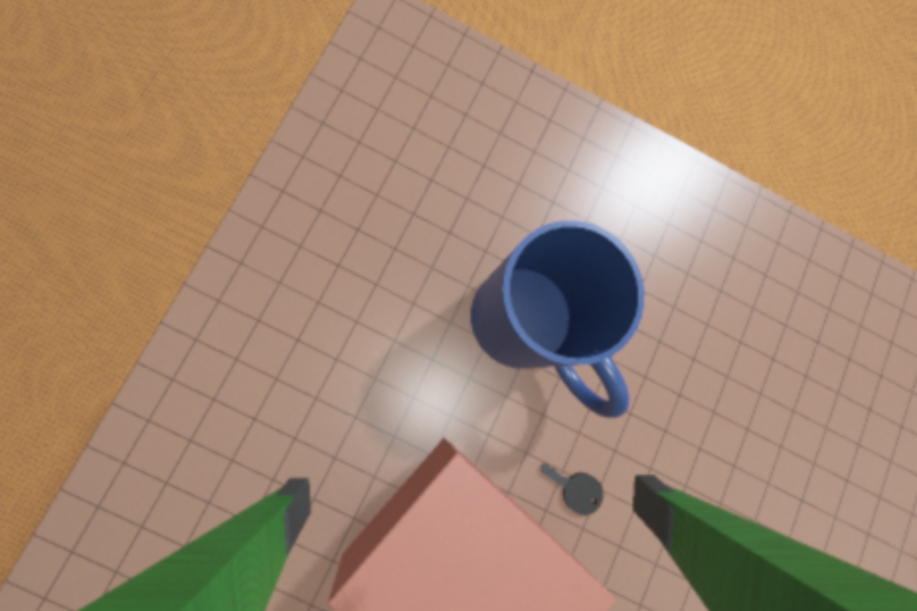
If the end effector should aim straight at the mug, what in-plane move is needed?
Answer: 3.0 inches to the right / 1.6 inches up
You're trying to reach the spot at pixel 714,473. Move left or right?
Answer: right
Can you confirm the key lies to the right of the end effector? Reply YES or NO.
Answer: YES
